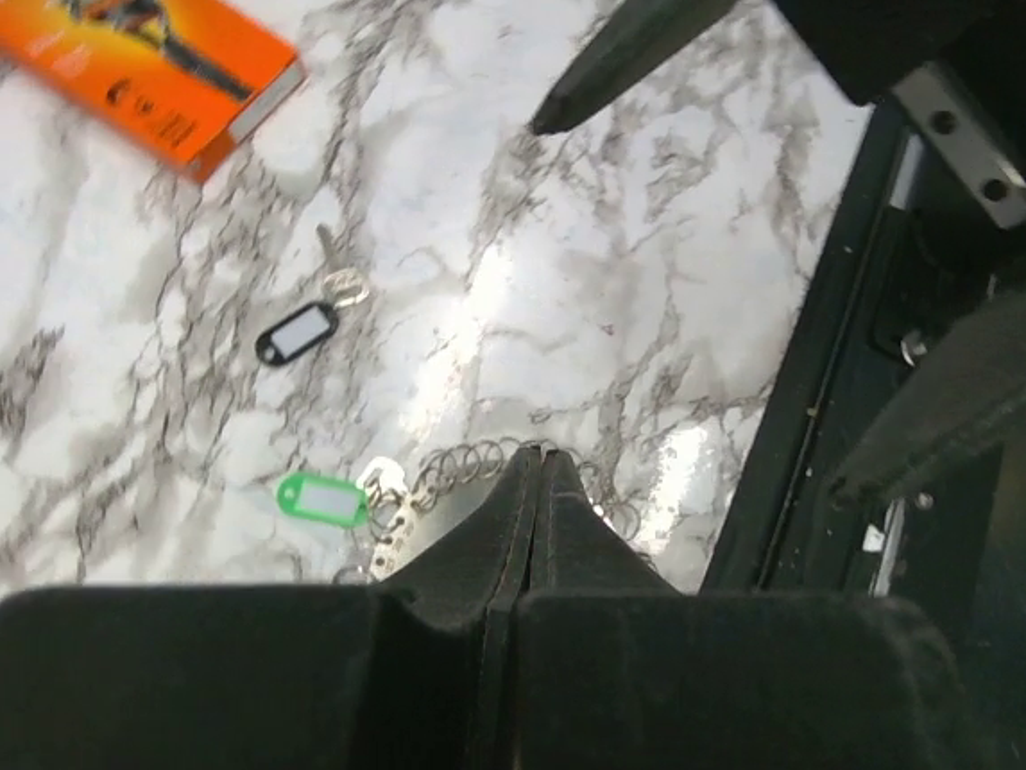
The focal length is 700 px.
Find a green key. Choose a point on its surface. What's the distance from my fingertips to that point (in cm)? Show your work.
Where the fingertips would meet: pixel (544, 466), depth ≈ 14.9 cm
Green key: pixel (308, 495), depth ≈ 37.2 cm
Forward = object depth - fingertip depth = 37.2 - 14.9 = 22.3 cm
Right of the fingertips ≈ -13.5 cm
Down from the fingertips ≈ 4.4 cm
Distance = sqrt(forward^2 + right^2 + down^2) = sqrt(22.3^2 + (-13.5)^2 + 4.4^2) = 26.4 cm
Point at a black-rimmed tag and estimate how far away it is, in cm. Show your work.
Pixel: (308, 325)
Edges: (260, 357), (336, 310)
Size in the image = sqrt((336 - 260)^2 + (357 - 310)^2) = 89 px
Actual size ≈ 4.9 cm
Distance from the camera = focal length * actual size / size in the image = 700 * 4.9 / 89 = 38.5 cm
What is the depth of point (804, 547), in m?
0.416
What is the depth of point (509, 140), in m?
0.452
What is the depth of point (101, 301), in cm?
38.0
